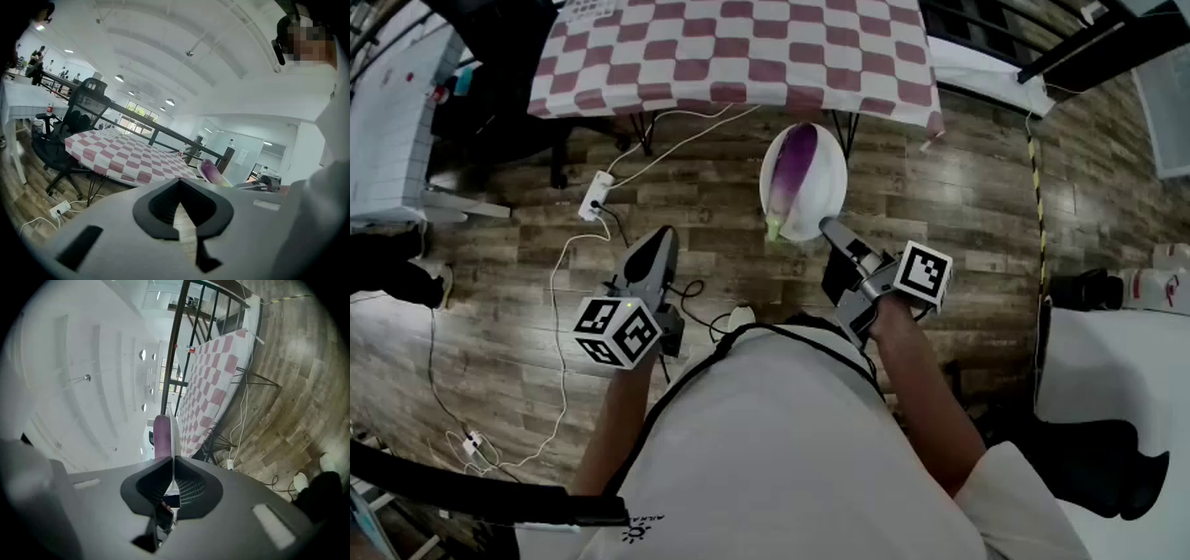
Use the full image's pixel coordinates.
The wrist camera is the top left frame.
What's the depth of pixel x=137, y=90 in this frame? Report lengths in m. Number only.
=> 5.484
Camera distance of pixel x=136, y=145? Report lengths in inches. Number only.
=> 33.4
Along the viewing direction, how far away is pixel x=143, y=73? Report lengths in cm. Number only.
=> 382.8
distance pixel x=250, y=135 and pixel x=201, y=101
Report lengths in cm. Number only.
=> 295.7
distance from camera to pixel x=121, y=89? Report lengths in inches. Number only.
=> 201.2
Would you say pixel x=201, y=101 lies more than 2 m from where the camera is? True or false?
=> true
